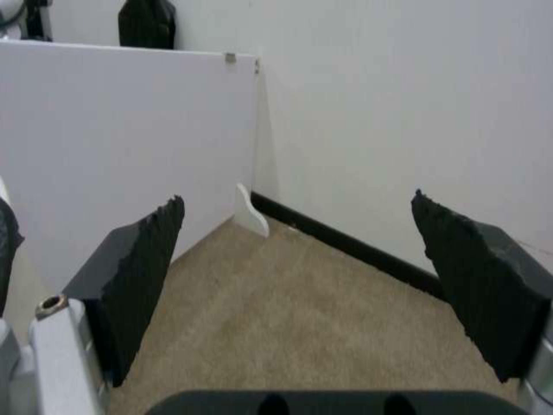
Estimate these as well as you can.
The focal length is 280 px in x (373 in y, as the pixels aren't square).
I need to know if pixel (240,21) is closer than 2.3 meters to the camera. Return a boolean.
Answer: true
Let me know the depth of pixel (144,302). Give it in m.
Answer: around 0.086 meters
